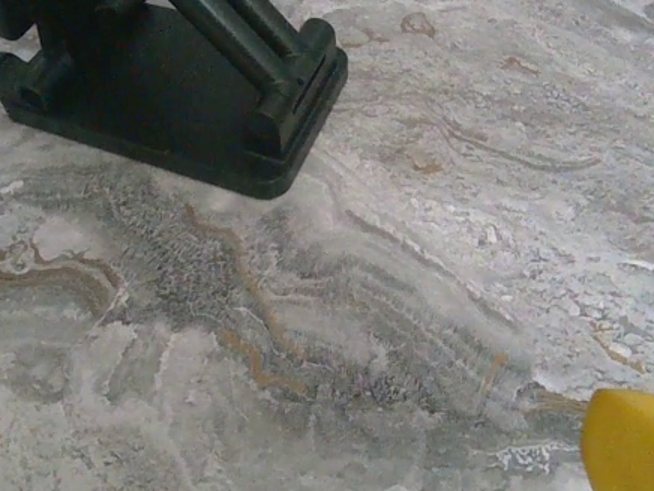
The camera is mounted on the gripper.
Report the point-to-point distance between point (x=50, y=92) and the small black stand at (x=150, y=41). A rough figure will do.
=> Around 4 centimeters, point to point.
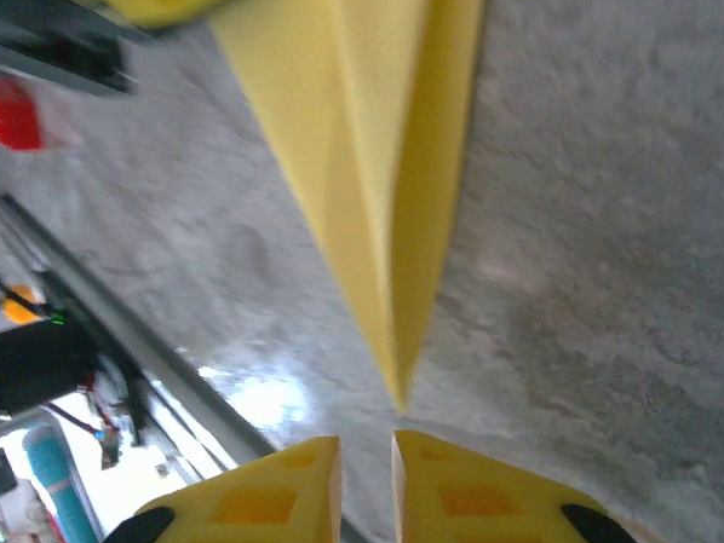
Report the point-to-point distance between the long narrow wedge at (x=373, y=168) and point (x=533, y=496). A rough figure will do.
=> Around 7 centimeters, point to point.
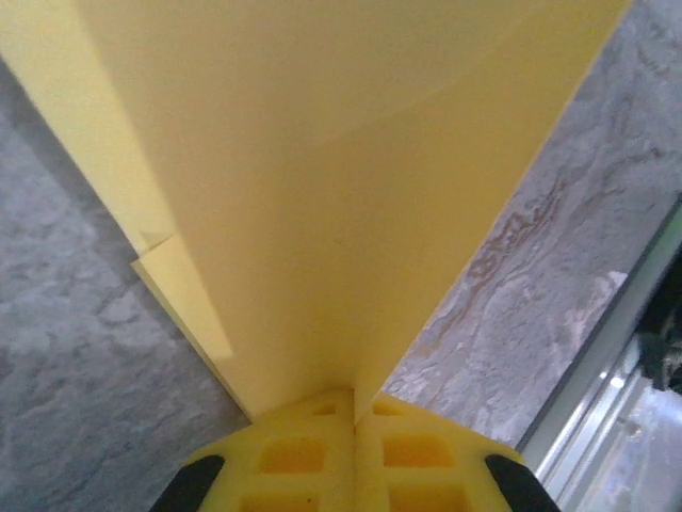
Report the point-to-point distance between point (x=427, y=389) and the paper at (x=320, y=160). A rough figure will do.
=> Around 7 centimeters, point to point.
